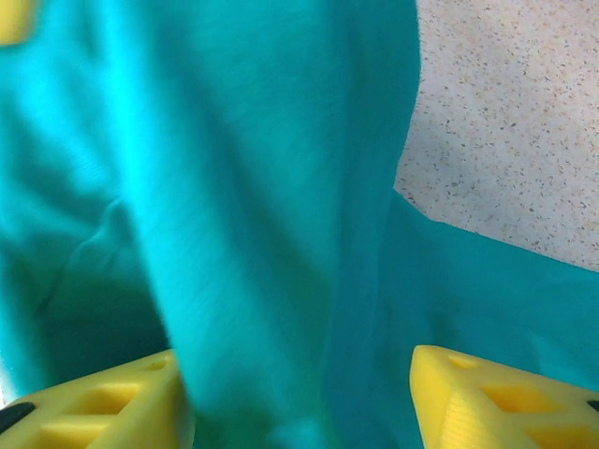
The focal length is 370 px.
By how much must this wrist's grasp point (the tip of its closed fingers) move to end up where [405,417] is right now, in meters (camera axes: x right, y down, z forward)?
(0.062, 0.081, 0.128)

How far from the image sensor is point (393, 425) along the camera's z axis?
0.219 metres

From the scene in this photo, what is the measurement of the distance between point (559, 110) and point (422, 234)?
18.2cm

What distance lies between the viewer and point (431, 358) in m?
0.081

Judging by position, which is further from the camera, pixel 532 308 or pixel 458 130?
pixel 458 130

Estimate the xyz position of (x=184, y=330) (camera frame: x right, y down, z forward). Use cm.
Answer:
(-2.0, 1.8, 6.3)

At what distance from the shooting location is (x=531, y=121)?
0.316m

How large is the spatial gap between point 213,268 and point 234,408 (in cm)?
3.0

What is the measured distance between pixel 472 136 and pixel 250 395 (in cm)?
30.6

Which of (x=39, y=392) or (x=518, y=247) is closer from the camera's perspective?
(x=39, y=392)

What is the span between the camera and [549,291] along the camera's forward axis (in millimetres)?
257

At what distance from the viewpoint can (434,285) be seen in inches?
10.12

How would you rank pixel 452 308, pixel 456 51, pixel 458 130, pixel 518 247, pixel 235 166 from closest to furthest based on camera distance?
pixel 235 166 < pixel 452 308 < pixel 518 247 < pixel 458 130 < pixel 456 51

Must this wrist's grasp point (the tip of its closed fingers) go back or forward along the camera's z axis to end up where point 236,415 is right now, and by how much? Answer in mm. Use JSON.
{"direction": "back", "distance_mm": 21}

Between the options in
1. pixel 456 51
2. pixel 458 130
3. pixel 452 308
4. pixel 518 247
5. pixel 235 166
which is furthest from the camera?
pixel 456 51

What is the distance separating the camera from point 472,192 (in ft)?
0.955

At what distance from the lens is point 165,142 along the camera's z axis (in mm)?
54

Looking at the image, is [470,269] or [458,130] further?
[458,130]

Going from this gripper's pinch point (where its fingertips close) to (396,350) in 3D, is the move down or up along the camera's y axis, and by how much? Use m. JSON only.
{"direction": "down", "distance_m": 0.044}

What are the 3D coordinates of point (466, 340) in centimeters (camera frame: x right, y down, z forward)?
(11.0, 7.5, 24.1)

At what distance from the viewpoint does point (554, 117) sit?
1.045 ft

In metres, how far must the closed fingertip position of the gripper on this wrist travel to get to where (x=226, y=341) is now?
0.035

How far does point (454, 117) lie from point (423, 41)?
0.087m

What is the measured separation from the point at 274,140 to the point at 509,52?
0.376 m

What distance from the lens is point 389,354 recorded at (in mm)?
234

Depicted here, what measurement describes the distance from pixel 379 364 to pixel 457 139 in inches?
7.72

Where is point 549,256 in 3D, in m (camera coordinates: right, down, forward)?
(0.188, 0.022, 0.275)
